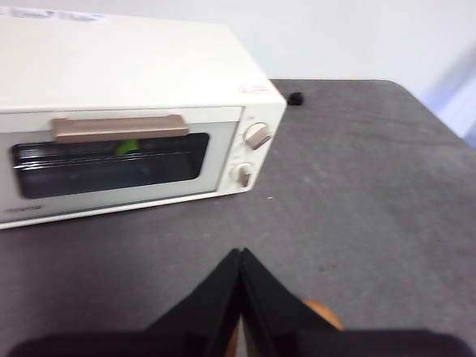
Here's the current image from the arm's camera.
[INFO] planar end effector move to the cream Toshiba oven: Left: 0.136 m, then up: 0.010 m
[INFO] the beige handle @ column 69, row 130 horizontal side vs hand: Left
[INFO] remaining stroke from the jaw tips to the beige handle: 0.246 m
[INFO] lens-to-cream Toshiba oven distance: 0.378 m
